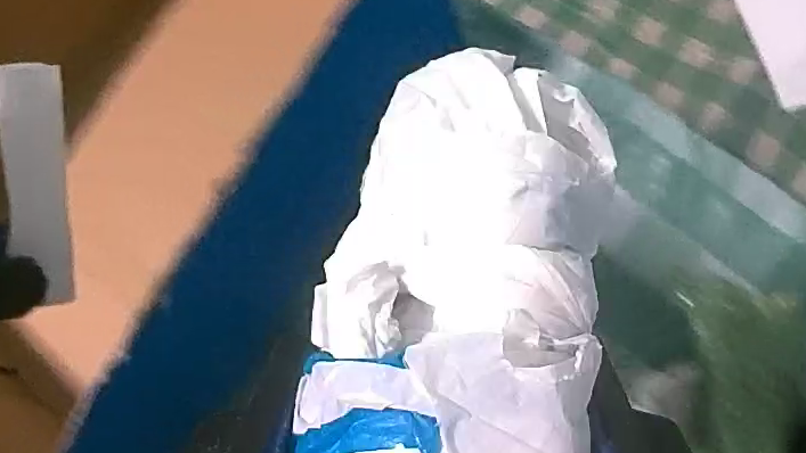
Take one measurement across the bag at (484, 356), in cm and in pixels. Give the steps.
Actual size ≈ 4.5 cm
Edges: (310, 346), (601, 363)
Size in pixels = √((601 - 310)² + (363 - 346)²) = 291 px
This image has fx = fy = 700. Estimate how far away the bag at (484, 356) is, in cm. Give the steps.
Distance from the camera = focal length · actual size / size in pixels = 700 · 4.5 / 291 = 10.8 cm
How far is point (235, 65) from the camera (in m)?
0.40
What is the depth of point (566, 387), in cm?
9.6
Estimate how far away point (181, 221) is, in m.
0.37
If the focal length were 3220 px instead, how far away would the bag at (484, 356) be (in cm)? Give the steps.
Distance from the camera = focal length · actual size / size in pixels = 3220 · 4.5 / 291 = 49.8 cm
